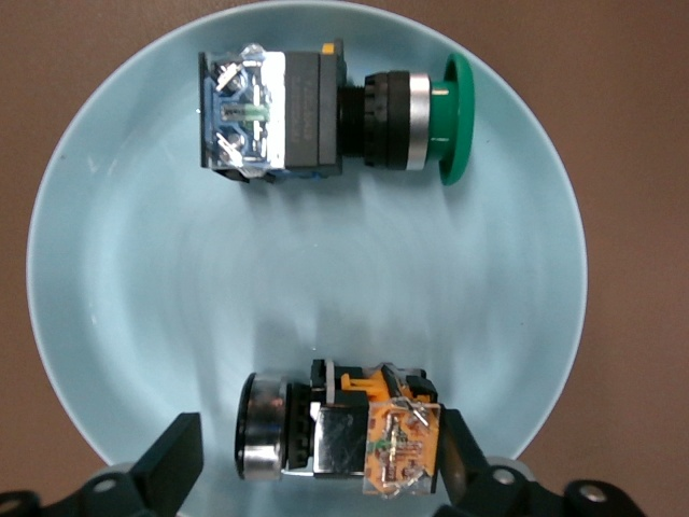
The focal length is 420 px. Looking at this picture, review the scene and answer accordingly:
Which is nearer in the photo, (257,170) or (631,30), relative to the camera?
(257,170)

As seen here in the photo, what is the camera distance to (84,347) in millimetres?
150

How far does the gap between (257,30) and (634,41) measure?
0.13 meters

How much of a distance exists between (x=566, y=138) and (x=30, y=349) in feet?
0.71

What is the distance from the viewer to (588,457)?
0.548 feet

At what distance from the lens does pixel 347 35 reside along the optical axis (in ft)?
0.43

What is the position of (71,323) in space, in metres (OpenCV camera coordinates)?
(-0.098, 0.021, 0.147)

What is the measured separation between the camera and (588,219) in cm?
15.3

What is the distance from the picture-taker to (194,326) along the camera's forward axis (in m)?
0.16

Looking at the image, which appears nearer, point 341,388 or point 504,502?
point 504,502

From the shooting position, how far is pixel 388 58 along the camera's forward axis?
0.438 feet

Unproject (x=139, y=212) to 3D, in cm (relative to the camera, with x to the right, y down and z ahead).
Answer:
(-7.5, -1.8, 14.9)

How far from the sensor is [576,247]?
0.14 m

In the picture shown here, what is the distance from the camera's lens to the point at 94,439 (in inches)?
5.68

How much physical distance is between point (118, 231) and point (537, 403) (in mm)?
162

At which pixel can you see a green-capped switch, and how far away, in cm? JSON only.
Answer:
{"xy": [324, 114], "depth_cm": 11.8}

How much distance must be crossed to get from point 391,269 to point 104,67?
12.4cm

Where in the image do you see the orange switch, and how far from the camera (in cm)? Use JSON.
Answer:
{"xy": [339, 435], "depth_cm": 13.5}

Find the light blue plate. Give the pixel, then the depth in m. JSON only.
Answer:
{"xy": [140, 291], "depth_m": 0.154}

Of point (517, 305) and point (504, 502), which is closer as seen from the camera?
point (504, 502)
